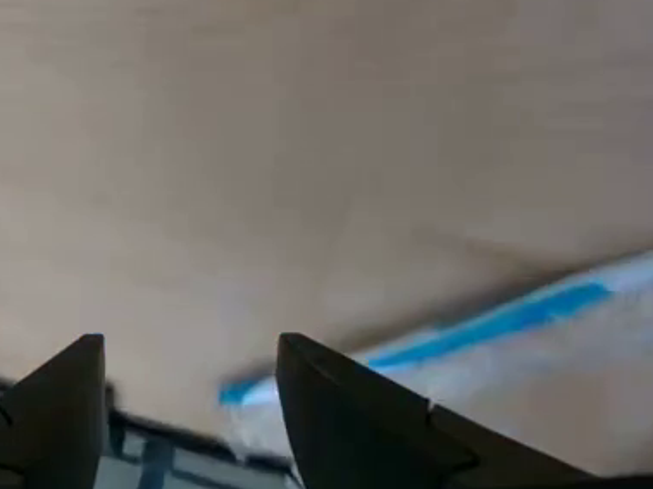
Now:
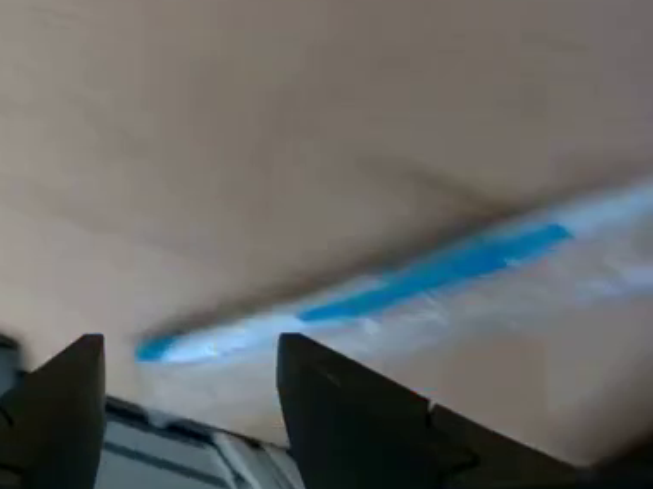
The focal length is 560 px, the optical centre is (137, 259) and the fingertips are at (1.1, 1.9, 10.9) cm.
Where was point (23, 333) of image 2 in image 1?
[117, 379]
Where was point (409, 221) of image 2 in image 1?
[464, 281]
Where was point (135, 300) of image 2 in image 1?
[212, 350]
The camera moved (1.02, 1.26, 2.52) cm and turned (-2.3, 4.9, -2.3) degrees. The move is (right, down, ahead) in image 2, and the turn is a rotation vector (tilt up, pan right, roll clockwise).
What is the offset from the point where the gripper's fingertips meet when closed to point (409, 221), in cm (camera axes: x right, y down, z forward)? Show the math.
Match in image 1: (464, 281)
Lens distortion: small
With the camera's turn undone = (464, 281) rotated by (2.3, -4.9, 2.3) degrees = (402, 270)
Shift in y = 270 - 221 = 49 px
Pixels from centre = 270 - 259 = 11 px
Depth = (focal length * move down - pixels from centre * move ahead) / shift = (560 * 1.26 - 11 * 2.52) / 49 = (705.6 - 27.72) / 49 = 677.88 / 49 = 13.8 cm
Right of the camera = (x - centre x) * depth / focal length = (409 - 137) * 13.8 / 560 = 6.7 cm
Down from the camera = (y - centre y) * depth / focal length = (221 - 259) * 13.8 / 560 = -0.9 cm
Offset = (right, down, depth) - fingertips = (6.7, -0.9, 13.8) - (1.1, 1.9, 10.9) = (5.6, -2.8, 2.9) cm
Is that point where the fingertips would close? no
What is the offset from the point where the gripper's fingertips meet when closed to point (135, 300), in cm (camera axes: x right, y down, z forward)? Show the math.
Match in image 1: (212, 350)
Lens distortion: small
With the camera's turn undone = (212, 350) rotated by (2.3, -4.9, 2.3) degrees = (160, 328)
Shift in y = 328 - 300 = 28 px
Pixels from centre = 328 - 259 = 69 px
Depth = (focal length * move down - pixels from centre * move ahead) / shift = (560 * 1.26 - 69 * 2.52) / 28 = (705.6 - 173.88) / 28 = 531.72 / 28 = 19.0 cm
Right of the camera = (x - centre x) * depth / focal length = (135 - 137) * 19.0 / 560 = -0.1 cm
Down from the camera = (y - centre y) * depth / focal length = (300 - 259) * 19.0 / 560 = 1.4 cm
Offset = (right, down, depth) - fingertips = (-0.1, 1.4, 19.0) - (1.1, 1.9, 10.9) = (-1.2, -0.5, 8.1) cm
Is that point where the fingertips would close? no
